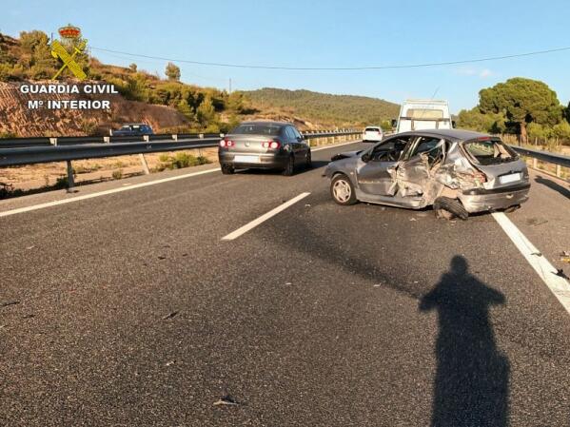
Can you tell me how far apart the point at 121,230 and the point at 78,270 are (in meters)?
1.72

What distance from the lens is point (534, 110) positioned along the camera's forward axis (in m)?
58.0

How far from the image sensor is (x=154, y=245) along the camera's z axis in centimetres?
552

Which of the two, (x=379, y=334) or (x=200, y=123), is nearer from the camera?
(x=379, y=334)

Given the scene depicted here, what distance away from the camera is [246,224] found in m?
6.78

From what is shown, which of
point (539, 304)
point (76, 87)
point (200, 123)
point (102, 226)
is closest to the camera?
point (539, 304)

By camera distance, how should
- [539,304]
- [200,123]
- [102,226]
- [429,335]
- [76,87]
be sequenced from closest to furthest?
1. [429,335]
2. [539,304]
3. [102,226]
4. [76,87]
5. [200,123]

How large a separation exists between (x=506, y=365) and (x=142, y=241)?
4238mm

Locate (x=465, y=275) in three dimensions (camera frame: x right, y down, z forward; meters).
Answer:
(1.78, 0.61, 4.68)

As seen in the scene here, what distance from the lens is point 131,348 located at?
3.03 m

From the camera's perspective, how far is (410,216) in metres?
7.89

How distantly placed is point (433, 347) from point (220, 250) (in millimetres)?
2875

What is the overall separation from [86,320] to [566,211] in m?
8.09

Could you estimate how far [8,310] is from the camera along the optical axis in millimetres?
3594

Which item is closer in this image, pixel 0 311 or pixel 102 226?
pixel 0 311

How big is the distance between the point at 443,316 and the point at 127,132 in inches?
1138

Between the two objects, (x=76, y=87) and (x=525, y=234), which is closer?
(x=525, y=234)

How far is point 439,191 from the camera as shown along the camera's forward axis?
7392 millimetres

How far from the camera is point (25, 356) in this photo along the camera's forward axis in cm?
291

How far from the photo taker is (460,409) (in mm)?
2425

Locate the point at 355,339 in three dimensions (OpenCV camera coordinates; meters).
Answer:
(0.48, 0.86, 3.21)

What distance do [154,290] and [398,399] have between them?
235 cm

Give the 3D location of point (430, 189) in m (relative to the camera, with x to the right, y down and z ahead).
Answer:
(2.29, -0.38, 7.48)
